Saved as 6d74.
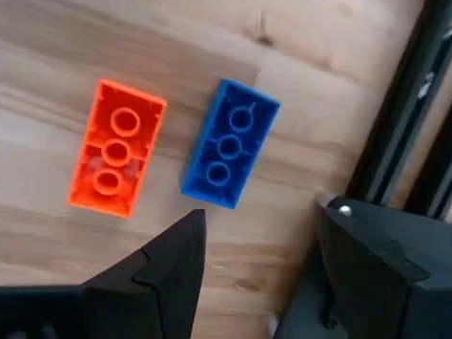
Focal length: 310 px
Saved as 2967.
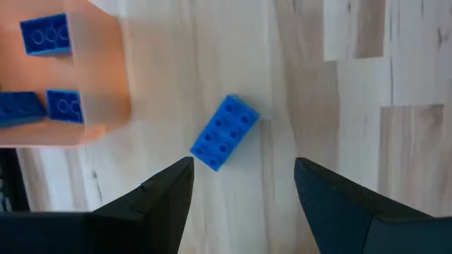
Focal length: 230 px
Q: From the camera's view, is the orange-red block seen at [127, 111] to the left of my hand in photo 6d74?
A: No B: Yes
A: B
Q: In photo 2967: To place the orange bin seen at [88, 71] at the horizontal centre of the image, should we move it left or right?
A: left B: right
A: B
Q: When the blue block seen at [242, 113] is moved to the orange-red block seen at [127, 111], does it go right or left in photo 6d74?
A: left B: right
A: A
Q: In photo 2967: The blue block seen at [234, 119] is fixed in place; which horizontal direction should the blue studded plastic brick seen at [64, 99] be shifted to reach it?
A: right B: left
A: A
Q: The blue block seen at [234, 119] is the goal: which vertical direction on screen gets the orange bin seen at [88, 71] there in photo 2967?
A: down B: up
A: A
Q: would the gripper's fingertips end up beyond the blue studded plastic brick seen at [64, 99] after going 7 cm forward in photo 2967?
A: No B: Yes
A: A
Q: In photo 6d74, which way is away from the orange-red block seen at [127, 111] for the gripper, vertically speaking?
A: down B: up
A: A
